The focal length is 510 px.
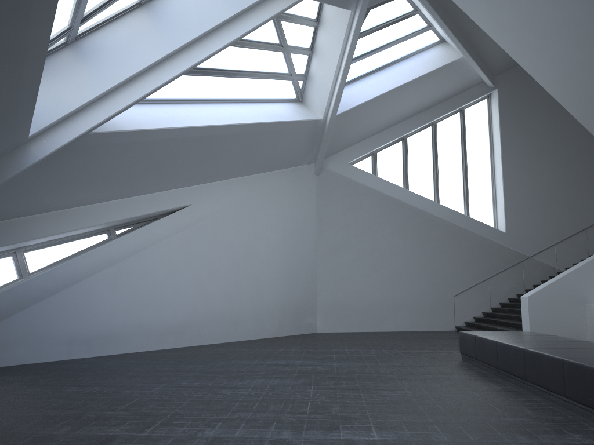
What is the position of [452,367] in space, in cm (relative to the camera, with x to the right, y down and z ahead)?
(281, 262, 932)

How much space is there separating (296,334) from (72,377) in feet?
31.1

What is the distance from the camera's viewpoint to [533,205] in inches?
804

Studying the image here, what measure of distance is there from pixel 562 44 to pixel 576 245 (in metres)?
11.9

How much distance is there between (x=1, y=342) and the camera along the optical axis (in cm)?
929

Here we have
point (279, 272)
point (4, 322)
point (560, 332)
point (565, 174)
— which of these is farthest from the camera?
point (565, 174)

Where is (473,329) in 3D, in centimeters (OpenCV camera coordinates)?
(589, 358, 1722)

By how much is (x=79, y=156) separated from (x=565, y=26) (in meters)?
10.1

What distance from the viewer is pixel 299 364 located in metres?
9.69

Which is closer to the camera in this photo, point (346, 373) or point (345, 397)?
point (345, 397)

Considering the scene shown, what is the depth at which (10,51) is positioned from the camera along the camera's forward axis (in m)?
5.05

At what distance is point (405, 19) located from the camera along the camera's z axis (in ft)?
55.5

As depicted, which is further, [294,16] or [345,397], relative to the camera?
[294,16]

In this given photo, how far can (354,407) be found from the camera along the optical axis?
598 cm

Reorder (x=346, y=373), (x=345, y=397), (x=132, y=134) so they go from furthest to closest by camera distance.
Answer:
(x=132, y=134) → (x=346, y=373) → (x=345, y=397)

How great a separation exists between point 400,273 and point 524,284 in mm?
5110

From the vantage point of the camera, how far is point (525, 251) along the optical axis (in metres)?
20.0

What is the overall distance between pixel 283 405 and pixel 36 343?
6091 millimetres

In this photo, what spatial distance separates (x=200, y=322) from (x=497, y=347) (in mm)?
7716

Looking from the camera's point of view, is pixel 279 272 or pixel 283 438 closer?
pixel 283 438

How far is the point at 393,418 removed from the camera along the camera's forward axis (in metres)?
5.42

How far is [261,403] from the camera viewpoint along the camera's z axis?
243 inches

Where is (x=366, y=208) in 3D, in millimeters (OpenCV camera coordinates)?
(2534, -498, 18807)
